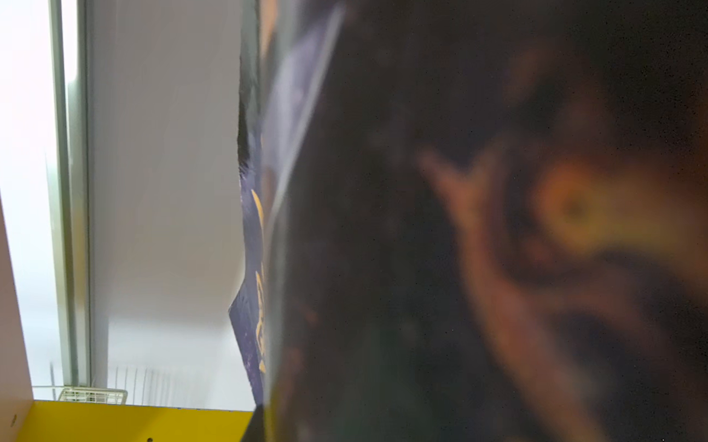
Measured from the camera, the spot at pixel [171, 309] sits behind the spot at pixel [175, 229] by 6.9 centimetres.
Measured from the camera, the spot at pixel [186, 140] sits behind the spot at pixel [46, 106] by 7.1 centimetres.
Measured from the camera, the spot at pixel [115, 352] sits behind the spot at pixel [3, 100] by 21.1 centimetres.
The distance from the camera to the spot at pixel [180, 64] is 29.9 centimetres.
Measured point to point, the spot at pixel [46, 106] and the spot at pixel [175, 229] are 16.5 centimetres apart.
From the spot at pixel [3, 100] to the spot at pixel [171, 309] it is 28.4 centimetres.
